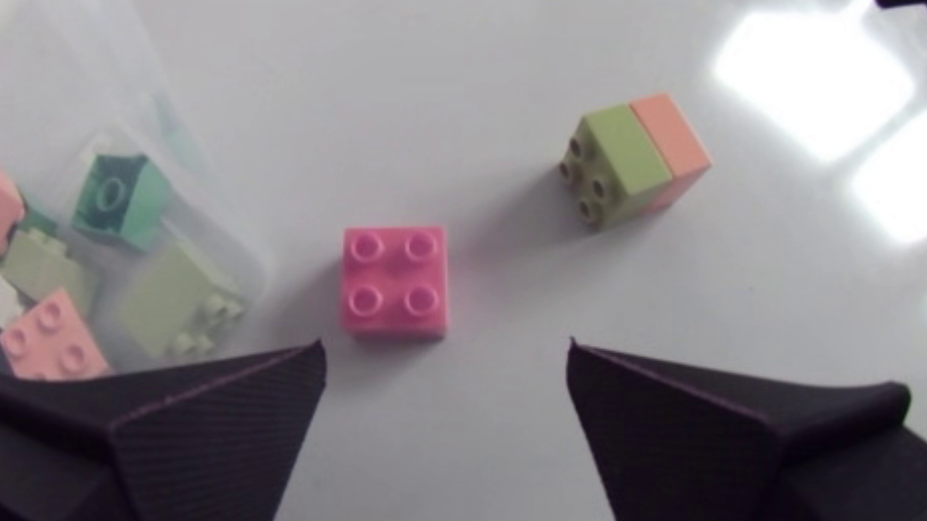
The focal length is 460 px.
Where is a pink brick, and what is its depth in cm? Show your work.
Pixel: (394, 257)
Edge pixels: (394, 229), (394, 335)
Apparent size = 335 - 229 = 106 px
Real size ≈ 3.1 cm
Depth = focal length × real size / apparent size = 460 × 3.1 / 106 = 13.5 cm
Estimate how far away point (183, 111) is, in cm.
17.6
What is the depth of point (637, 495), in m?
0.068
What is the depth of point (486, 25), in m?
0.192
